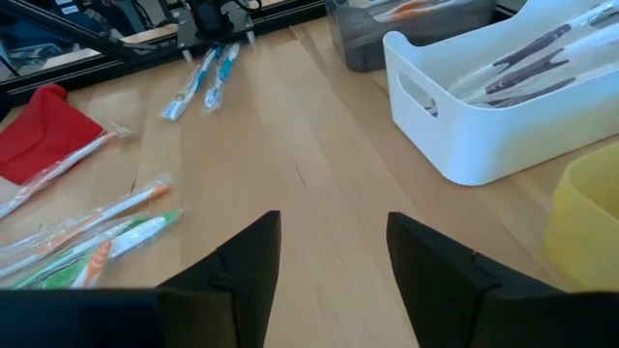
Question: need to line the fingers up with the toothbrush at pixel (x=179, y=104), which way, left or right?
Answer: Left

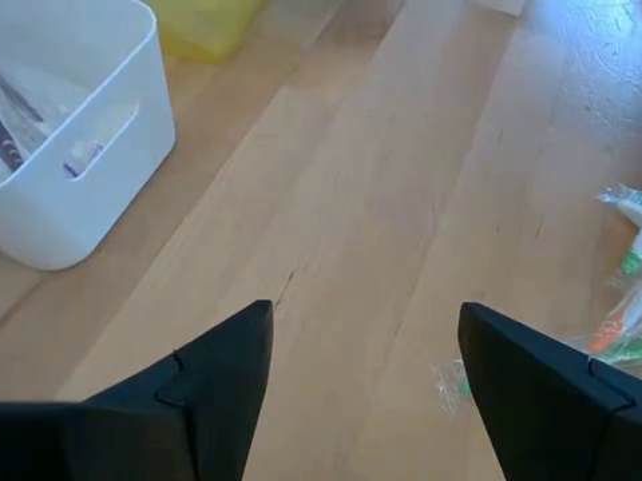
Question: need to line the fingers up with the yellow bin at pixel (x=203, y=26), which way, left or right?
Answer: Left

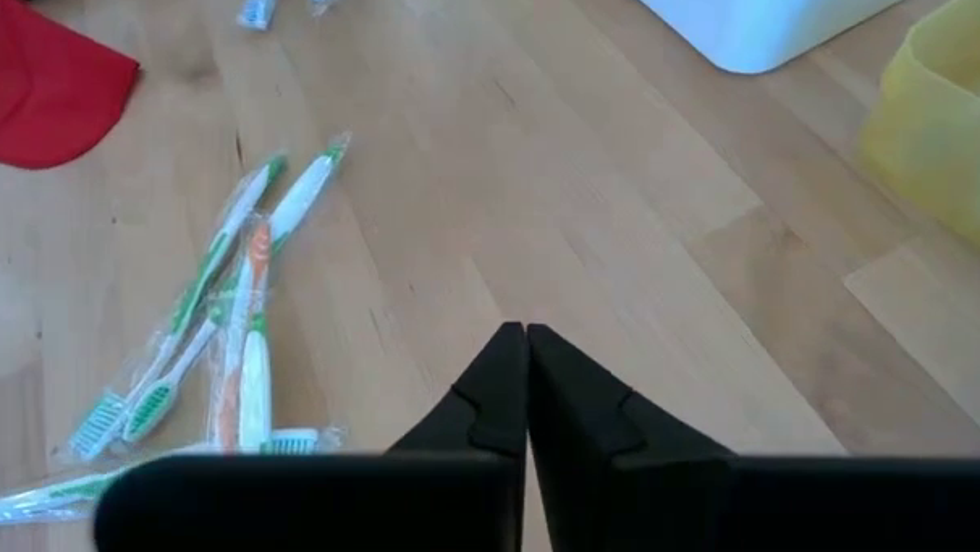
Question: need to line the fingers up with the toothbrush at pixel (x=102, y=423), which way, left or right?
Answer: Left

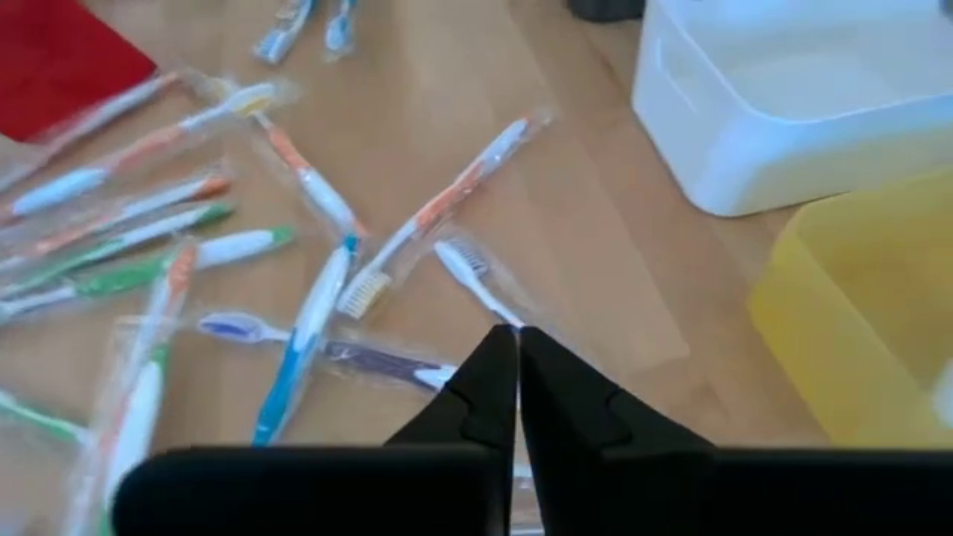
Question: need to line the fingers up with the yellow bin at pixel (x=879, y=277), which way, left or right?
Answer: Right

